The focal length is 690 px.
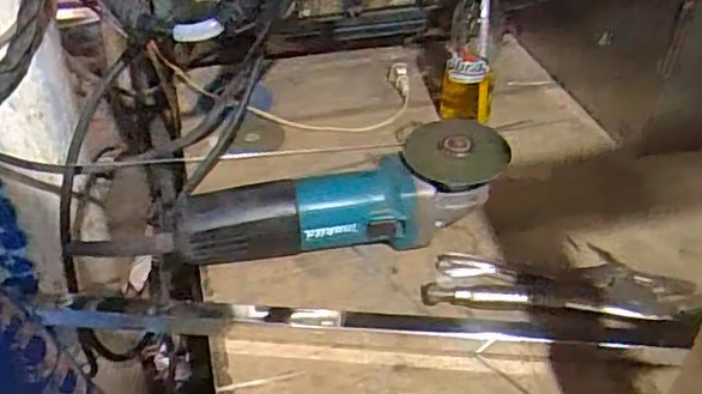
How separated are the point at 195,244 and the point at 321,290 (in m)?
0.112

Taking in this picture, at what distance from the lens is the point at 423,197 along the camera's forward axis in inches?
22.98

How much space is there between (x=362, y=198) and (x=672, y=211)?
31.0 centimetres

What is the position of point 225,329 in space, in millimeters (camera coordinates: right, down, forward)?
(-98, 104, 536)

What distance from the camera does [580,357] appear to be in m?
0.520

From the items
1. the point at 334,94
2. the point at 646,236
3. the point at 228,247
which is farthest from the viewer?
the point at 334,94

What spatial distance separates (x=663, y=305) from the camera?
559mm

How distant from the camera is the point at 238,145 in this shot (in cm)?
73.2

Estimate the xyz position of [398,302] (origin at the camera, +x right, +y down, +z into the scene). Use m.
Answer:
(0.040, 0.089, 0.576)

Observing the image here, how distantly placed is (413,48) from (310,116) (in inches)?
8.67

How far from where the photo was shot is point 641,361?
518 mm

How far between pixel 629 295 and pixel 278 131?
1.281ft

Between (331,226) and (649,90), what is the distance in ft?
1.322

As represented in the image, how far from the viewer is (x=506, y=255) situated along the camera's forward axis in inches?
24.18

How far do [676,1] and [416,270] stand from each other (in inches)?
14.67

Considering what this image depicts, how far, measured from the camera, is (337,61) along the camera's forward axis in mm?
907

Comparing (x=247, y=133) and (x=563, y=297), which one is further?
(x=247, y=133)

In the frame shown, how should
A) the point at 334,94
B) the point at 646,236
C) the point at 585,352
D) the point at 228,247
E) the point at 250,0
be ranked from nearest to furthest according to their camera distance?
the point at 585,352
the point at 228,247
the point at 646,236
the point at 250,0
the point at 334,94

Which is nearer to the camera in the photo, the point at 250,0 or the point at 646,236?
the point at 646,236

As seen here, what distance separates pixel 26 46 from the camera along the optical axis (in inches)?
29.58

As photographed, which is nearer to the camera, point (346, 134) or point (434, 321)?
point (434, 321)

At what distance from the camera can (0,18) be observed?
71.8cm

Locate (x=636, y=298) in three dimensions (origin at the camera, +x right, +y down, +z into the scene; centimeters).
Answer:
(23.5, 8.4, 56.3)
